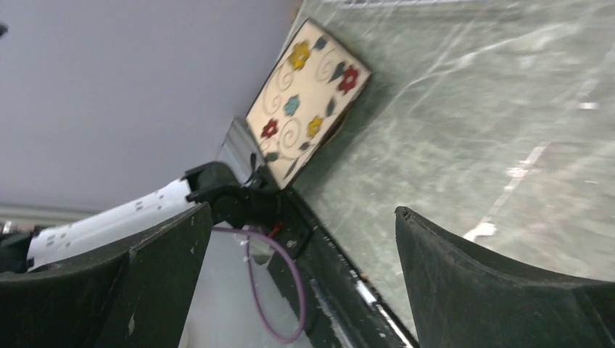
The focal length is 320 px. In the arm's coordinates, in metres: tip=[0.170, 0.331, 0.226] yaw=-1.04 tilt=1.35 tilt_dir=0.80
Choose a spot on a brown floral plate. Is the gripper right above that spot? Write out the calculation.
Brown floral plate: pixel (308, 94)
Where the gripper would land: (490, 247)
Error right in the image ≈ -0.201 m
Error up in the image ≈ 0.243 m
Image right, in the arm's axes = (cos(yaw), sin(yaw)) = (cos(-1.04), sin(-1.04)) = (0.506, -0.862)
Image up, in the arm's axes = (-sin(yaw), cos(yaw)) = (0.862, 0.506)
Move = error right × image right + error up × image up = -0.201 × (0.506, -0.862) + 0.243 × (0.862, 0.506) = (0.108, 0.296) m
New position = tip + move = (0.170, 0.331) + (0.108, 0.296) = (0.278, 0.627) m
Distance to move = √(0.108² + 0.296²) = 0.315 m
Lined up (within 0.02 m)? 0.315 ≥ 0.02, so no
